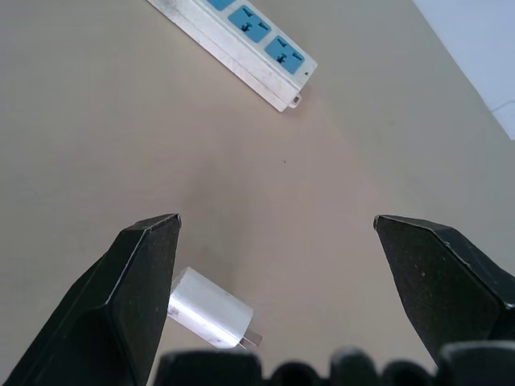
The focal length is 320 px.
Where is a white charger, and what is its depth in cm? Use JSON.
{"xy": [210, 309], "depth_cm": 17.0}
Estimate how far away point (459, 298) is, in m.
0.065
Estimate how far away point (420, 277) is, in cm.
7.8
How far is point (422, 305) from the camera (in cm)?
7.7
